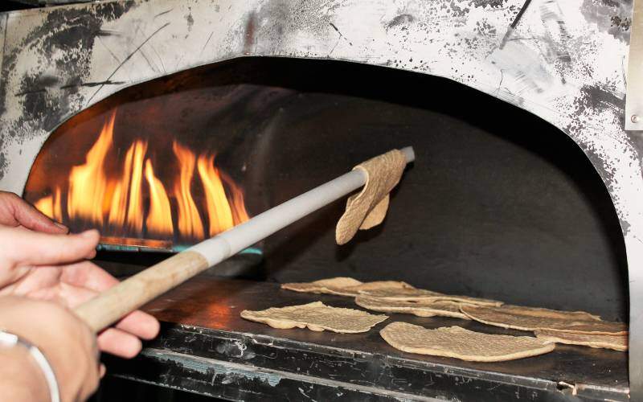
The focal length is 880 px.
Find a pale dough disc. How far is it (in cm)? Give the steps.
Location: (463, 343)
Opposite edges: (379, 332), (551, 350)
Span in the image = sqrt((551 - 379)^2 + (350 - 332)^2) = 173 px
Physical span ≈ 18.9 cm
Depth = focal length * physical span / span in the image = 880 * 18.9 / 173 = 96.1 cm
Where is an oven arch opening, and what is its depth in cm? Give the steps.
Location: (439, 207)
Opposite edges: (85, 110), (624, 251)
Span in the image = sqrt((624 - 85)^2 + (251 - 110)^2) = 557 px
Physical span ≈ 87.5 cm
Depth = focal length * physical span / span in the image = 880 * 87.5 / 557 = 138.2 cm
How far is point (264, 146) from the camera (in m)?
1.53
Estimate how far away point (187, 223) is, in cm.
143.8
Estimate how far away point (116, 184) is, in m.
1.31
